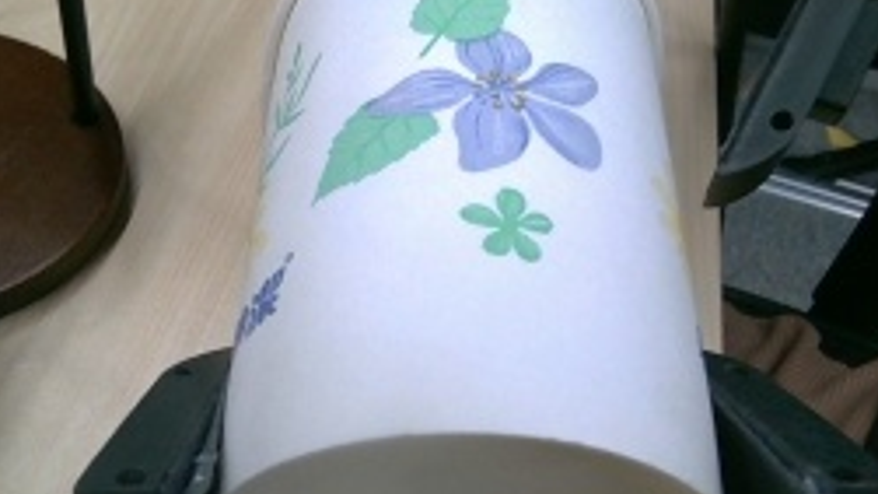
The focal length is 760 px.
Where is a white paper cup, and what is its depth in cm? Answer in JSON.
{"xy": [470, 478], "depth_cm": 6.2}
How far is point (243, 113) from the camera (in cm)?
25.0
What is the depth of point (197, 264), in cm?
21.6
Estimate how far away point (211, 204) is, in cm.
22.8
